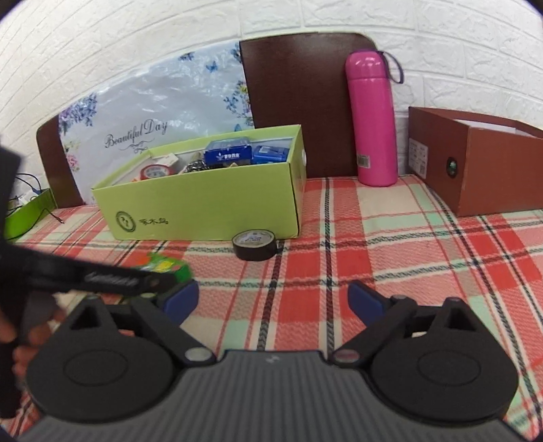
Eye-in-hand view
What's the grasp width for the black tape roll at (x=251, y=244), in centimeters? 4.4 centimeters
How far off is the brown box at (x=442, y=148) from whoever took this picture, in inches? 10.4 inches
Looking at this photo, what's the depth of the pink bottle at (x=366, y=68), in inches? 11.0 inches
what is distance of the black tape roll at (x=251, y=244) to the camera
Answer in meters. 0.256 meters
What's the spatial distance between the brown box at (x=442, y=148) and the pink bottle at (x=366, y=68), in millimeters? 146 millimeters
